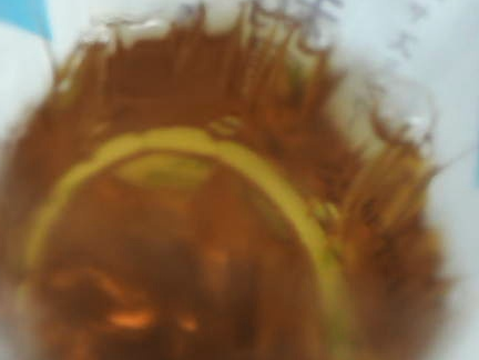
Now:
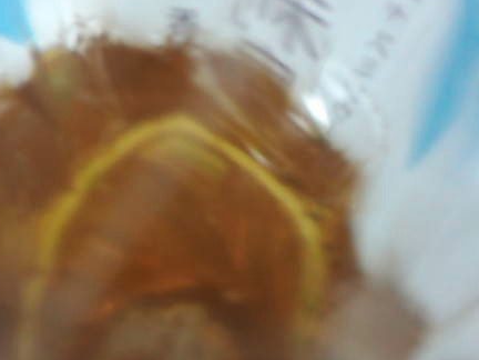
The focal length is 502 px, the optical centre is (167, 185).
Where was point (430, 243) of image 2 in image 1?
out of view
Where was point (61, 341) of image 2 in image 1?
on the gripper
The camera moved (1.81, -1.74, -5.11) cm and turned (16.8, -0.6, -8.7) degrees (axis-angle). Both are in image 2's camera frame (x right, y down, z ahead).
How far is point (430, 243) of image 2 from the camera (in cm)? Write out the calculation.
Same point in image 1: out of view, so can't triangulate
Depth by eye ≈ 16.6 cm
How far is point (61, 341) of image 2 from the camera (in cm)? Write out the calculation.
Same point in image 1: it moves with the camera, so can't triangulate
Depth by eye ≈ 10.3 cm
